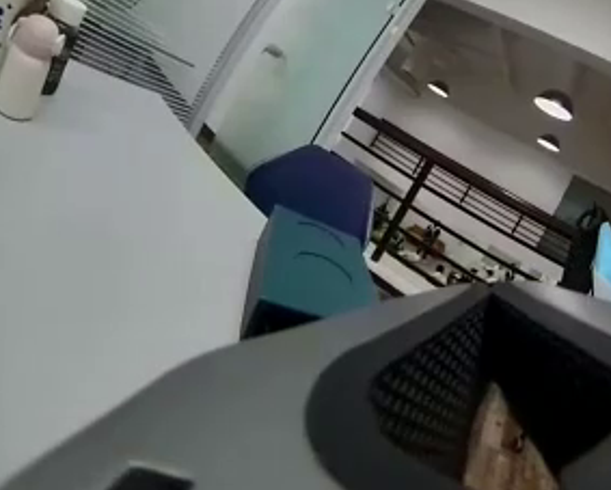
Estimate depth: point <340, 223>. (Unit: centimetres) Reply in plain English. In this image, the depth of point <340, 223> is roughly 107.8 cm.
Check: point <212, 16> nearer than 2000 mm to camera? Yes.
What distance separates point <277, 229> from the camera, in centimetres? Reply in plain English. The depth of point <277, 229> is 47.8 cm.
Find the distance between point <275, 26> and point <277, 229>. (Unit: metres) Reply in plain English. The actual distance between point <275, 26> and point <277, 229> is close to 1.482 m.
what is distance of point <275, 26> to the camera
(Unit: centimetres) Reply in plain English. Point <275, 26> is at a depth of 151.2 cm.
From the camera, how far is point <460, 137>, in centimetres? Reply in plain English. Looking through the camera, point <460, 137> is about 456.4 cm away.
